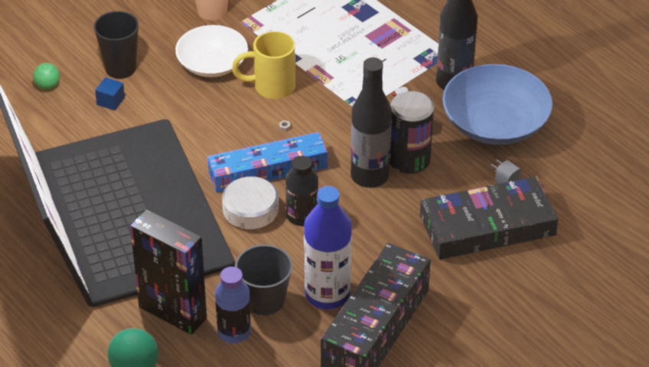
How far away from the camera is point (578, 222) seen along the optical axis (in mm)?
2791

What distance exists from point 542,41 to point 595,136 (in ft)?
0.775

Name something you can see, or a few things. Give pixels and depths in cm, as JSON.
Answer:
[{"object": "ball", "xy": [132, 349], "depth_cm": 253.0}, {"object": "laptop", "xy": [111, 196], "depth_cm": 280.7}]

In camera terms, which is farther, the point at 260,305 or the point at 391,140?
the point at 391,140

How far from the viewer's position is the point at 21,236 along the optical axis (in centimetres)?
276.6

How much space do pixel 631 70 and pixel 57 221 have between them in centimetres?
99.7

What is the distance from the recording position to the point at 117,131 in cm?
290.7

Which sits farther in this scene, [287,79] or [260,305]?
[287,79]

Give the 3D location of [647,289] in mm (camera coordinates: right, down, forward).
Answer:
(474, 156, 2697)

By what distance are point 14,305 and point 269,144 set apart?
1.552 ft

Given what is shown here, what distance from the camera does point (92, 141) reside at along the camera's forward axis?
2891mm

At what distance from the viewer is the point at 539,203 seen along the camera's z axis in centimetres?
276.6

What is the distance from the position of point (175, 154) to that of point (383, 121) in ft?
1.142

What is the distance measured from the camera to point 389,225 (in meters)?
2.784

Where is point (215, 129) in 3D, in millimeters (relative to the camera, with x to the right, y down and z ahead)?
(-174, -86, 2929)

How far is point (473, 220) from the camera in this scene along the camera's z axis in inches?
107.94

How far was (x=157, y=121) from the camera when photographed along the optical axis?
2.924 m
